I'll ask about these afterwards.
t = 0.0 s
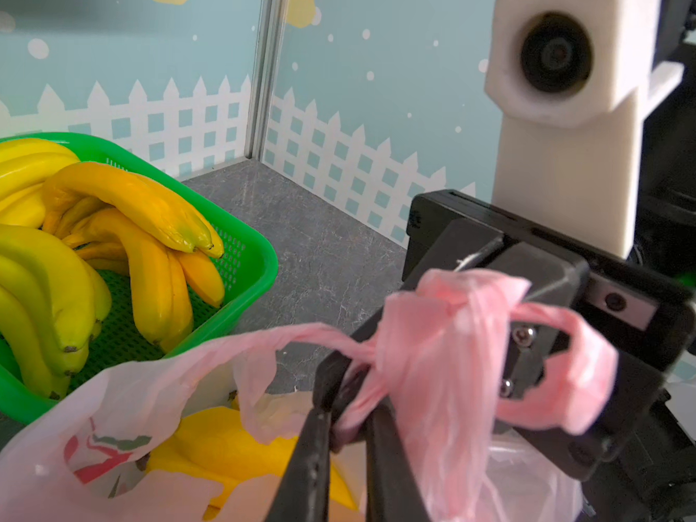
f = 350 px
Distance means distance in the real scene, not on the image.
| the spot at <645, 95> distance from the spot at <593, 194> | 3.0 cm |
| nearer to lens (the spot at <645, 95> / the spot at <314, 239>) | the spot at <645, 95> |
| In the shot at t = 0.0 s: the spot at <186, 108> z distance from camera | 63.6 cm |
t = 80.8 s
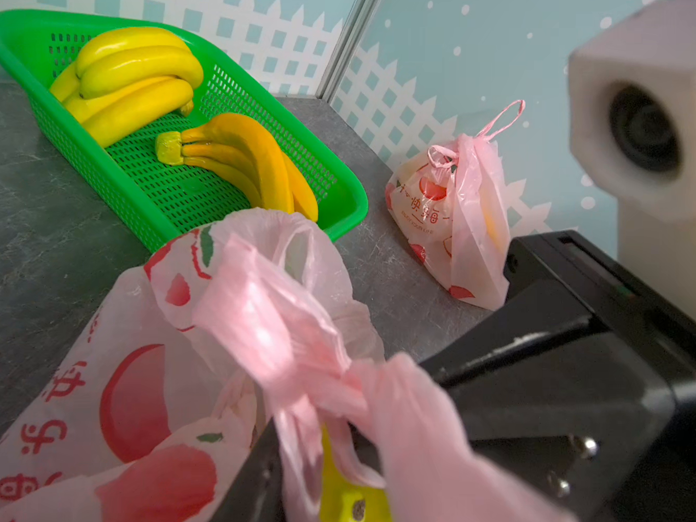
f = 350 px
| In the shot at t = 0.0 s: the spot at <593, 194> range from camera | 11.2 cm |
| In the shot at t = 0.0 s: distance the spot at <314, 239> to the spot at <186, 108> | 32.7 cm |
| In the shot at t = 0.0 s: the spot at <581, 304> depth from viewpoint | 11.9 cm |
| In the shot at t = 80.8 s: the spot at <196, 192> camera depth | 44.1 cm |
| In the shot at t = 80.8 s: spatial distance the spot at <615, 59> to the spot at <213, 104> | 55.7 cm |
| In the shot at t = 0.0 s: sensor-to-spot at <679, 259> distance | 15.9 cm |
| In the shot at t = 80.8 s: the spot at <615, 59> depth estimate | 6.3 cm |
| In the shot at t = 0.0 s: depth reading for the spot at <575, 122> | 8.8 cm |
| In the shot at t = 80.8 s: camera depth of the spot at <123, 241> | 35.5 cm |
